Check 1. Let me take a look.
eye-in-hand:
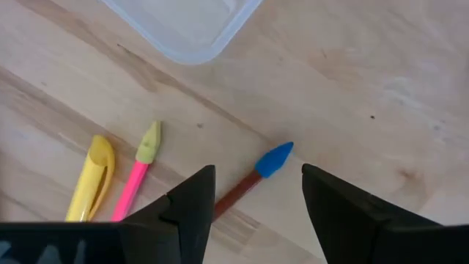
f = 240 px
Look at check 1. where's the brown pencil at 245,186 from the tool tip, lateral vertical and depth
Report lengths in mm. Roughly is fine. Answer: 5 left; 22 down; 22 forward
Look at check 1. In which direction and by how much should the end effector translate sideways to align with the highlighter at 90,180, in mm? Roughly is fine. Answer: 92 left
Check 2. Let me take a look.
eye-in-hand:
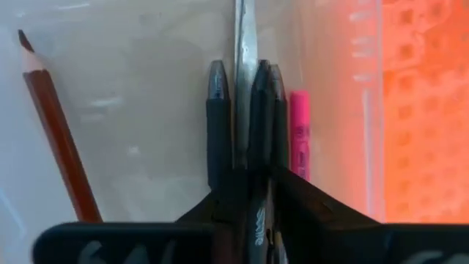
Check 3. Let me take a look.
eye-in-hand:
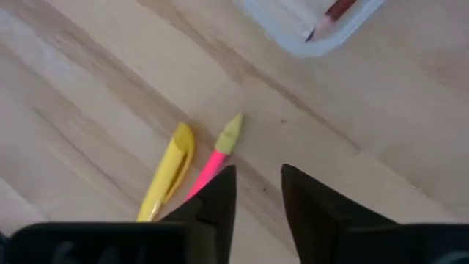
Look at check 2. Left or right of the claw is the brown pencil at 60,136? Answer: left
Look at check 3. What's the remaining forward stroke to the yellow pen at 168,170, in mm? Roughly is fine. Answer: 32
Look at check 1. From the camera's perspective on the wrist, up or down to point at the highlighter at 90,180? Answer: down
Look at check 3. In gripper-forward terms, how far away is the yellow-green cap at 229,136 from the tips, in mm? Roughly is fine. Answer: 32
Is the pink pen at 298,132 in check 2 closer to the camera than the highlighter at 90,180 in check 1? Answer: yes
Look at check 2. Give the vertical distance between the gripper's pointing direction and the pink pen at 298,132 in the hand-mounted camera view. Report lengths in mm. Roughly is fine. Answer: 19 up
